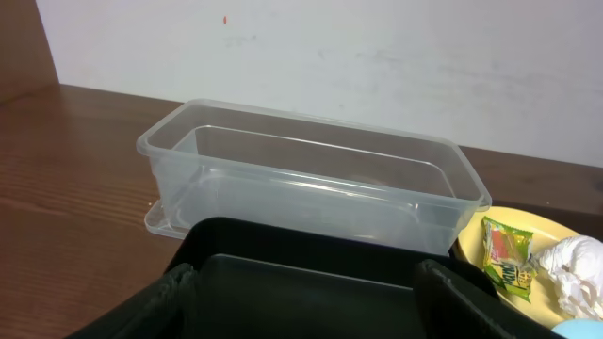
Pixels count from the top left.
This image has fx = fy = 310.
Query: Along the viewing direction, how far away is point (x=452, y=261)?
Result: Approximately 28.4 centimetres
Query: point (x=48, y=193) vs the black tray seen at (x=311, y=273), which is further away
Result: Point (x=48, y=193)
